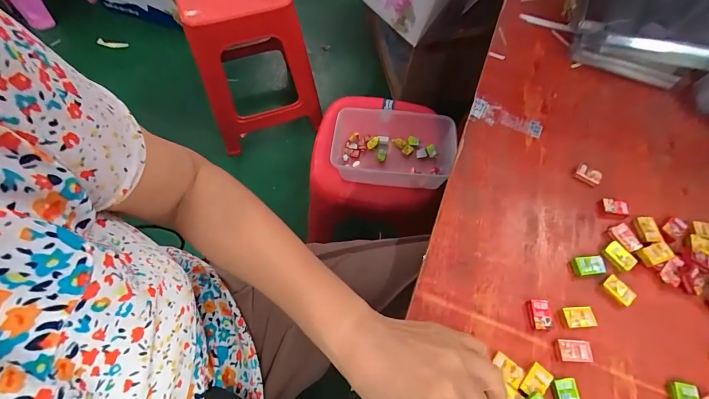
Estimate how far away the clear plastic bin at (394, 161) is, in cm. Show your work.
Edges: (332, 142), (455, 154)
Physical size ≈ 25.7 cm
Size in the image = √((455 − 332)² + (154 − 142)²) = 124 px
Focal length ≈ 340 px
Distance = focal length × physical size ÷ size in the image = 340 × 25.7 ÷ 124 = 70.5 cm
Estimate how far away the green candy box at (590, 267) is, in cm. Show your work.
Edges: (571, 267), (605, 263)
Physical size ≈ 3.1 cm
Size in the image = √((605 − 571)² + (267 − 263)²) = 34 px
Distance = focal length × physical size ÷ size in the image = 340 × 3.1 ÷ 34 = 31.0 cm
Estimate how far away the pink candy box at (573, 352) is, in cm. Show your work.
Edges: (558, 350), (592, 351)
Physical size ≈ 2.8 cm
Size in the image = √((592 − 558)² + (351 − 350)²) = 34 px
Distance = focal length × physical size ÷ size in the image = 340 × 2.8 ÷ 34 = 28.0 cm
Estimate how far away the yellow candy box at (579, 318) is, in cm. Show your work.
Edges: (564, 318), (595, 316)
Physical size ≈ 2.7 cm
Size in the image = √((595 − 564)² + (318 − 316)²) = 31 px
Distance = focal length × physical size ÷ size in the image = 340 × 2.7 ÷ 31 = 29.6 cm
